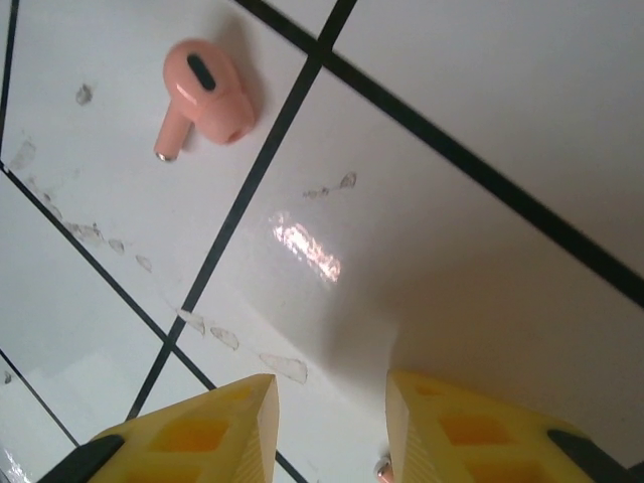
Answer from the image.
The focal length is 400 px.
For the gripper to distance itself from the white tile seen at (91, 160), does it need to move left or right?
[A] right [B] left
A
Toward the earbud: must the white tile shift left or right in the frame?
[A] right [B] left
A
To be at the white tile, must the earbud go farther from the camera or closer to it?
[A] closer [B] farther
B
